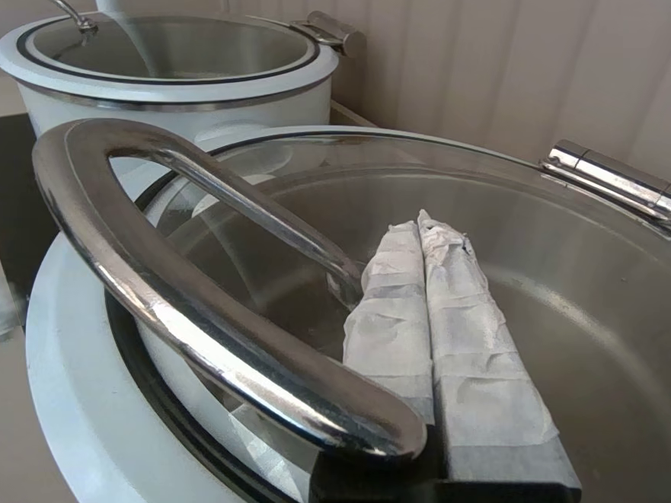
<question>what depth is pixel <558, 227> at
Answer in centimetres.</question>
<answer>31.8</answer>
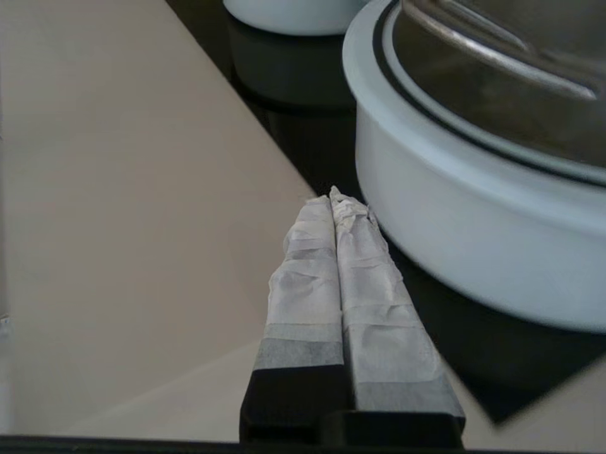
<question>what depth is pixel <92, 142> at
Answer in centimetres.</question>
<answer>44.0</answer>
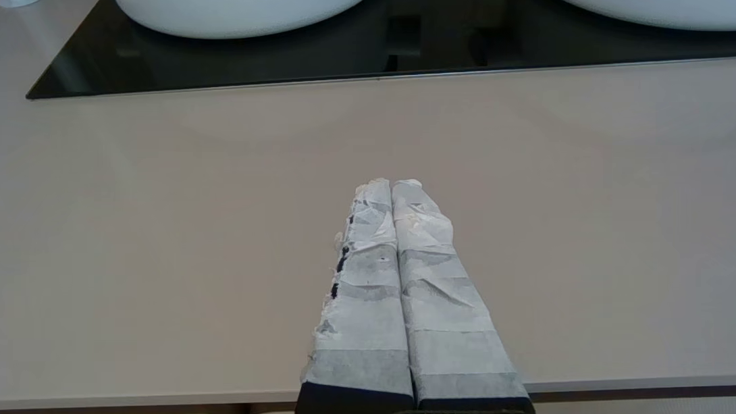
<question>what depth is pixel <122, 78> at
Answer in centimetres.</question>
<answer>41.8</answer>
